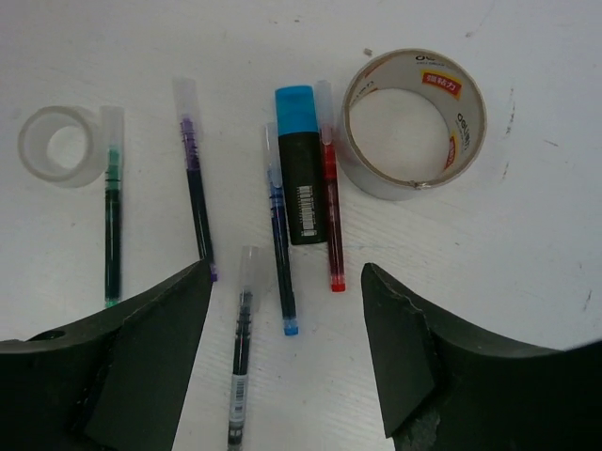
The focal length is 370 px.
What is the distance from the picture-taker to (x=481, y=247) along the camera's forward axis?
9.91 inches

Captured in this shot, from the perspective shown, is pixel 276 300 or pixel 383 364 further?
pixel 276 300

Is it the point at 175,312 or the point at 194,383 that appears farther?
the point at 194,383

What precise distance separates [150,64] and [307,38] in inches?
4.46

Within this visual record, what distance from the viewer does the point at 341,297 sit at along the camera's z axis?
0.819 ft

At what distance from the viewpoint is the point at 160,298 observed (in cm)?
10.2

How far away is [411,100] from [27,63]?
27.4cm

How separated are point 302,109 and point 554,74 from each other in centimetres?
18.4

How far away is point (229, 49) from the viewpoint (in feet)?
0.854

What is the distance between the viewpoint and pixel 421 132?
0.256 m

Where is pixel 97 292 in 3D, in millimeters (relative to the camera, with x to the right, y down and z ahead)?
(-139, 42, 249)

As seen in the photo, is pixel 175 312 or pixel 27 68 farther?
pixel 27 68

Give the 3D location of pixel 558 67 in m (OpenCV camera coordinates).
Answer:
(0.184, -0.117, 0.260)

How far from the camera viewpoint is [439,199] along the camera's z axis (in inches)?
10.00

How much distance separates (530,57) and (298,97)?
0.561 ft

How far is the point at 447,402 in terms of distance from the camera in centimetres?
6.6

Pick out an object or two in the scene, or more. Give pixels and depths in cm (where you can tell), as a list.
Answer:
- clear tape ring (56,145)
- blue-capped marker (299,188): 24.0 cm
- grey tape roll (414,123): 25.7 cm

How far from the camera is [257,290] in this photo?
250 millimetres
